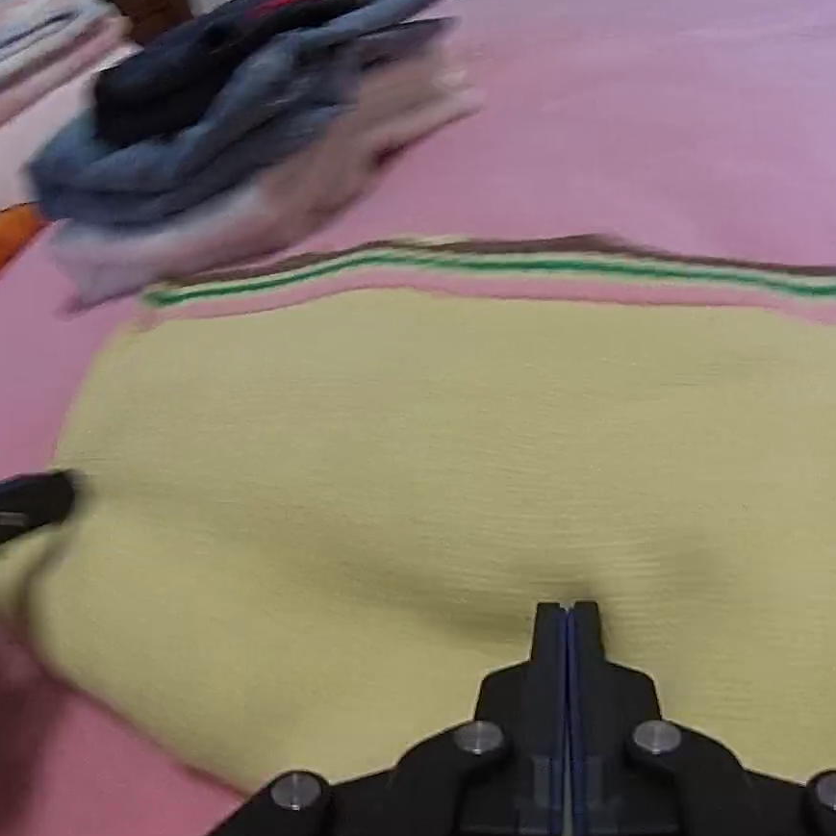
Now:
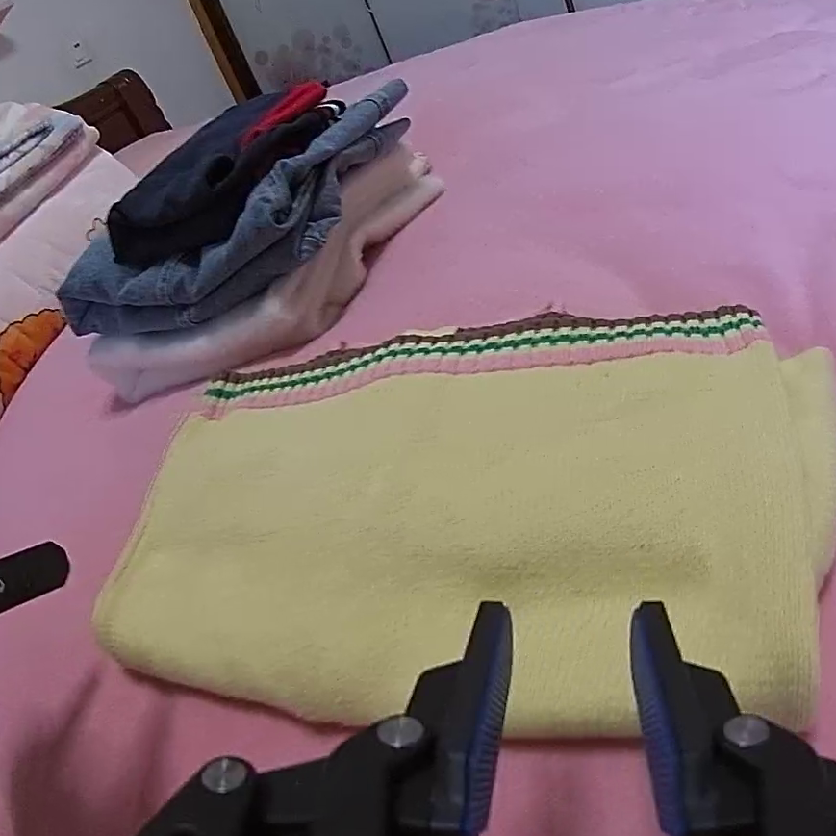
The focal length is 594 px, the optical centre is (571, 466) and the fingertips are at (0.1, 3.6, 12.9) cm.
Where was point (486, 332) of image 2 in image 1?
[503, 247]
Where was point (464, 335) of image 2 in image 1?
[472, 247]
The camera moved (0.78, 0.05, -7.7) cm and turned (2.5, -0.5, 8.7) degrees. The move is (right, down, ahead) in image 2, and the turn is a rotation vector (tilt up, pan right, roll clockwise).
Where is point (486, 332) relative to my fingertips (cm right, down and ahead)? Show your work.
In image 1: (503, 247)
Lens distortion: too large to triangulate
Estimated depth ≈ 28.7 cm
Right of the camera ≈ -4.2 cm
Down from the camera ≈ -6.6 cm
From the fingertips = (right, down, depth) - fingertips = (-4.2, -6.6, 28.7) - (0.1, 3.6, 12.9) = (-4.3, -10.2, 15.8) cm
Between the fingers? no
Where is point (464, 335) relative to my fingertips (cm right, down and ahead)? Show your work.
In image 1: (472, 247)
Lens distortion: too large to triangulate
Estimated depth ≈ 29.0 cm
Right of the camera ≈ -5.4 cm
Down from the camera ≈ -6.6 cm
From the fingertips = (right, down, depth) - fingertips = (-5.4, -6.6, 29.0) - (0.1, 3.6, 12.9) = (-5.5, -10.2, 16.1) cm
Between the fingers? no
